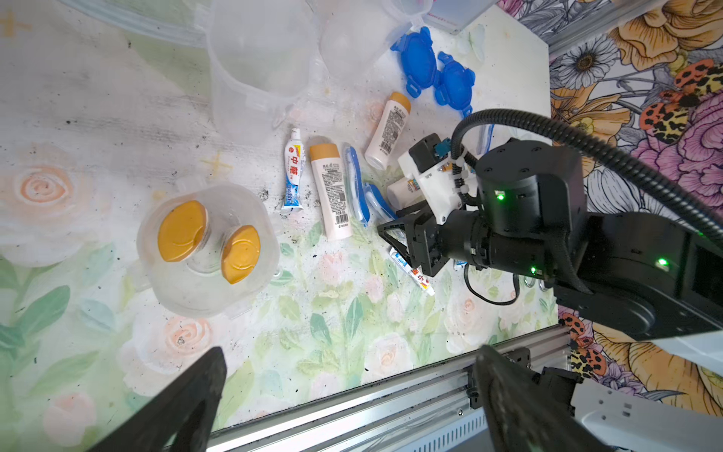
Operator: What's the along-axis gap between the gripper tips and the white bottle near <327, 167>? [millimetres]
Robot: Roughly 256 mm.
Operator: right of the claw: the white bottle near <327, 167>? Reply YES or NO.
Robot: NO
